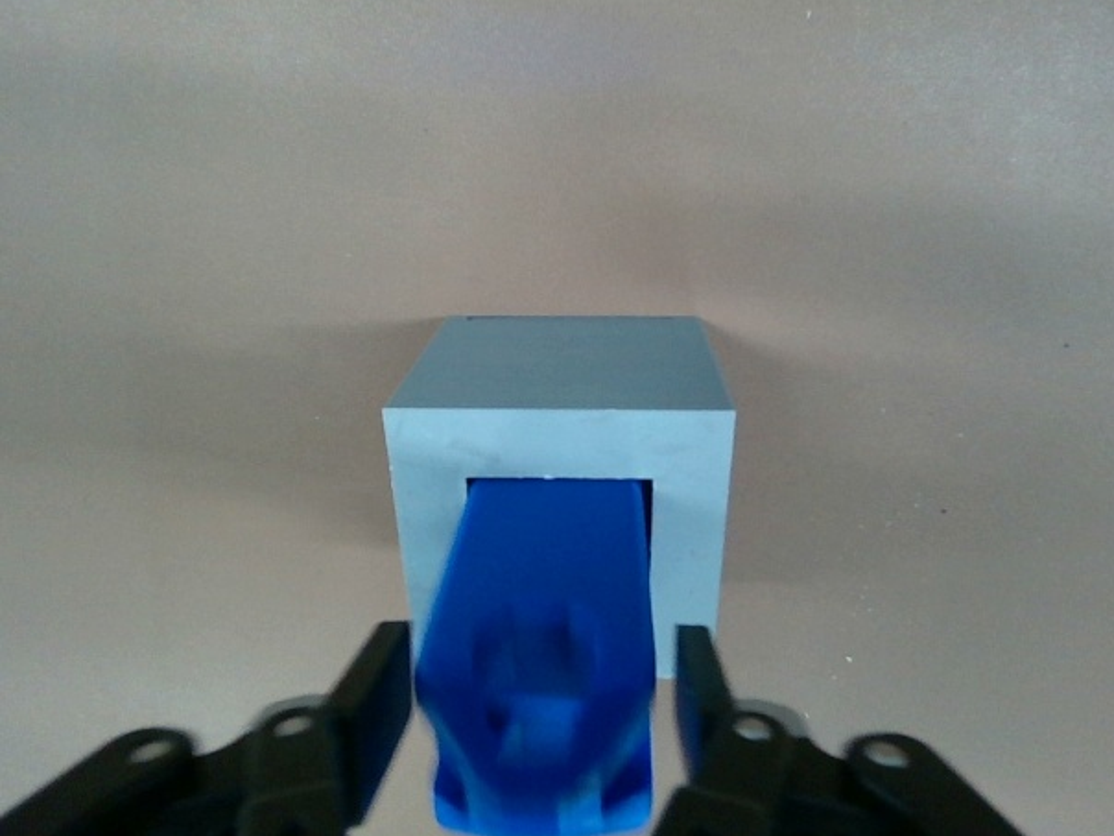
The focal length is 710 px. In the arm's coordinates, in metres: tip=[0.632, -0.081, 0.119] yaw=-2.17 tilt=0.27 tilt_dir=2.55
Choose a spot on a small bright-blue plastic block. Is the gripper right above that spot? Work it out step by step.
Small bright-blue plastic block: pixel (535, 678)
Going straight down, the gripper lands at: (554, 642)
Gap right in the image ≈ -0.002 m
Gap up in the image ≈ 0.011 m (measured in the arm's xy plane; from this camera angle, the point appears below the landing spot)
Image right, in the arm's axes = (cos(yaw), sin(yaw)) = (cos(-2.17), sin(-2.17)) = (-0.564, -0.826)
Image up, in the arm's axes = (-sin(yaw), cos(yaw)) = (0.826, -0.564)
Move = gap right · image right + gap up · image up = -0.002 · (-0.564, -0.826) + 0.011 · (0.826, -0.564) = (0.010, -0.005) m
New position = tip + move = (0.632, -0.081) + (0.010, -0.005) = (0.642, -0.086) m
Length of the move = √(0.010² + (-0.005)²) = 0.011 m
Lined up (within 0.02 m)? 0.011 < 0.02, so yes
